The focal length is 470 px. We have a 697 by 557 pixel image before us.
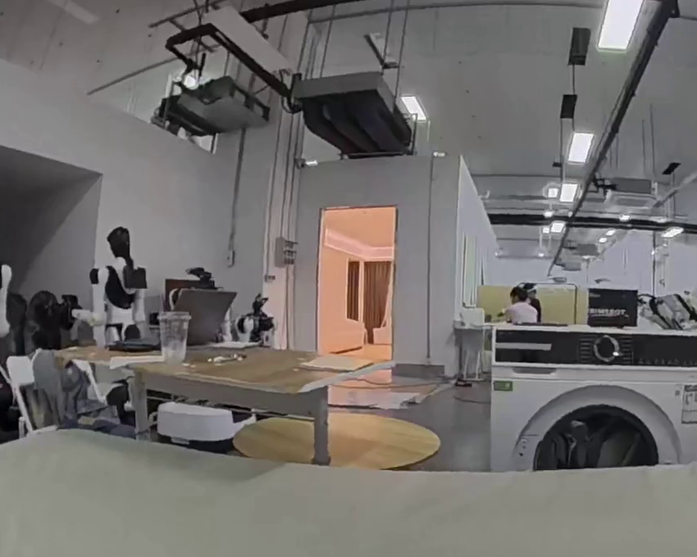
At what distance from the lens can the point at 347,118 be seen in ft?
18.216

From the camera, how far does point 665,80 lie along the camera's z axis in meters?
6.242

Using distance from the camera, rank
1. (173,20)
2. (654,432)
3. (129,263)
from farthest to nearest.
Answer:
(173,20)
(129,263)
(654,432)

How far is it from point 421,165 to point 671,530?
20.551ft

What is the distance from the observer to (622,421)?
3.317 feet

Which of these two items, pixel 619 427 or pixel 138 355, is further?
pixel 138 355

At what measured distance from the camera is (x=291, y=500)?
0.725m

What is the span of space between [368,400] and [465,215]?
3.296 m

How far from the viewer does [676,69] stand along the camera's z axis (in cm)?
584.9

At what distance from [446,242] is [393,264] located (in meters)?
0.783

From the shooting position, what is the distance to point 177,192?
18.993 feet

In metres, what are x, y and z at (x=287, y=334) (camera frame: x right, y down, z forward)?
(-0.862, 0.747, 6.548)

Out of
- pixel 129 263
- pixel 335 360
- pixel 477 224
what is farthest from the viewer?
pixel 477 224

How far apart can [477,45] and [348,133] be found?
2711 mm

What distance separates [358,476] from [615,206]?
26.460ft

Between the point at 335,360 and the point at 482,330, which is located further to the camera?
the point at 482,330

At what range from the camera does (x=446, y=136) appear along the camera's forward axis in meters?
8.282

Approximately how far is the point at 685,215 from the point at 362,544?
862.2cm

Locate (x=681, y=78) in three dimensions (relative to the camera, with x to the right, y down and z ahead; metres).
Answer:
(5.098, -3.688, 6.009)

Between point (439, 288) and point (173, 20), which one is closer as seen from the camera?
point (173, 20)

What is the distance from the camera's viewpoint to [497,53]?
663.8 cm

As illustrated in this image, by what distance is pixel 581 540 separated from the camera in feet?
1.590

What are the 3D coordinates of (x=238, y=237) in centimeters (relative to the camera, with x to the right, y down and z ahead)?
(-150.6, -57.7, 637.1)
